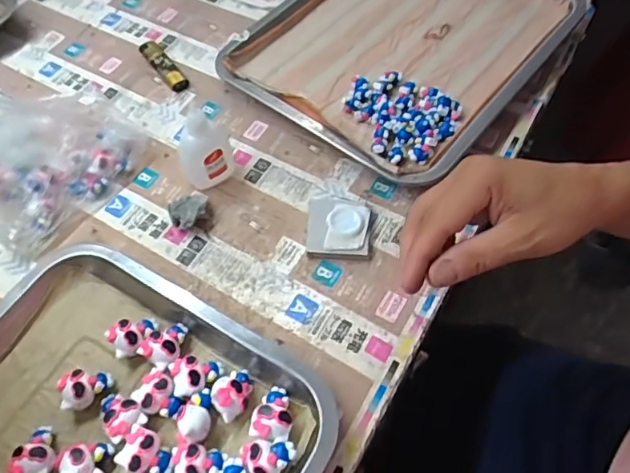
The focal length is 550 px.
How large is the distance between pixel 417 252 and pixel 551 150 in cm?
97.1

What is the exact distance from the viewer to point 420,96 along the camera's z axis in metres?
0.506

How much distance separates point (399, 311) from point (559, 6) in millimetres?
367

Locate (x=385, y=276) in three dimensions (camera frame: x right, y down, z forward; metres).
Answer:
(0.054, 0.031, 0.430)

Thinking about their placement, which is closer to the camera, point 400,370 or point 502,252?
point 502,252

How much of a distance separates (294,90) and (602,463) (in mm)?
427

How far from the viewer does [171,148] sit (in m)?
0.503

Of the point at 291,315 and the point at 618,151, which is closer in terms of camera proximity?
the point at 291,315

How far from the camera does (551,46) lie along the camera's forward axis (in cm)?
52.2

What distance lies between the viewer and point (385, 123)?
48.5 cm

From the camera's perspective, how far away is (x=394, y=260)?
438 millimetres

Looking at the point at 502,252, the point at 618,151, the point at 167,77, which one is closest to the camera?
the point at 502,252

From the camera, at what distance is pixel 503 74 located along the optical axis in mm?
524

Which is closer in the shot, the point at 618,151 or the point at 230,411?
the point at 230,411

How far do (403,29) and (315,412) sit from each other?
0.398 m

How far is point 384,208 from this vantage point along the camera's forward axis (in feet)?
1.516

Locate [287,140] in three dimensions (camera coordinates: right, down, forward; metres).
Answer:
(-0.026, -0.089, 0.500)

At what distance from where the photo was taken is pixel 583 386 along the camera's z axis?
0.502 meters

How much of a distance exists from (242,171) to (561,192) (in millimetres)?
264

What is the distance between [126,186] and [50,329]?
0.463 feet

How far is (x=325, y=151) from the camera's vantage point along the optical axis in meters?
0.493

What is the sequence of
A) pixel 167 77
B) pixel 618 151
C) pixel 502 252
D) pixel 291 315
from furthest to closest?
pixel 618 151, pixel 167 77, pixel 291 315, pixel 502 252

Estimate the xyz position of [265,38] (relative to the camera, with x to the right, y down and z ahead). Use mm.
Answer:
(-51, -202, 547)
